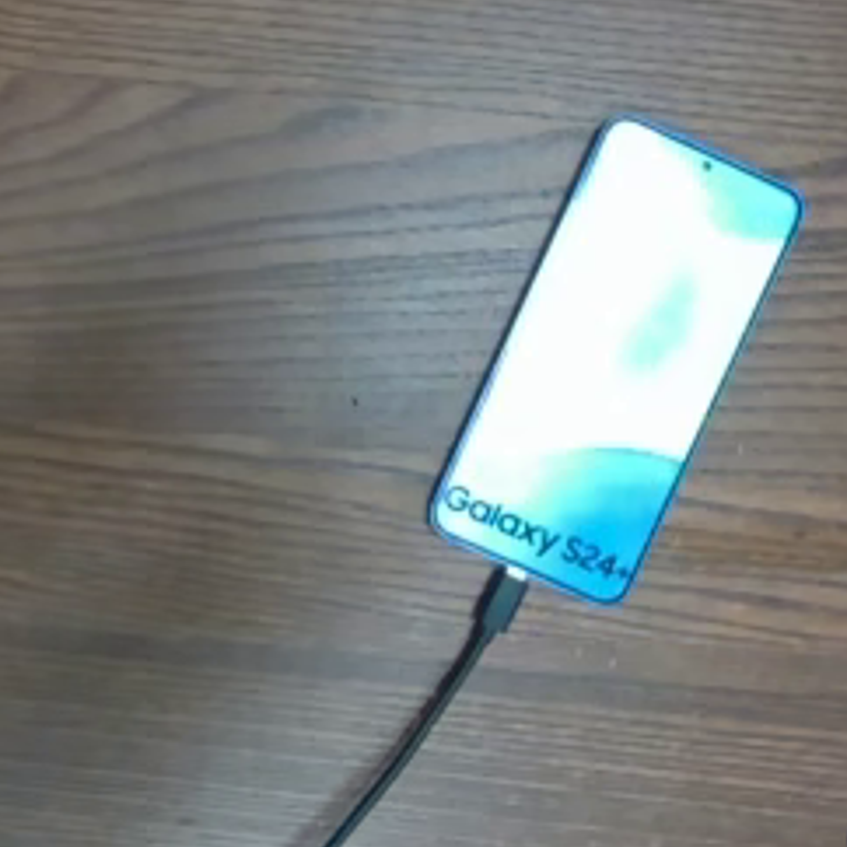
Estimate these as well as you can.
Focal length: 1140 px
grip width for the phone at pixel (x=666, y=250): 7.4 cm
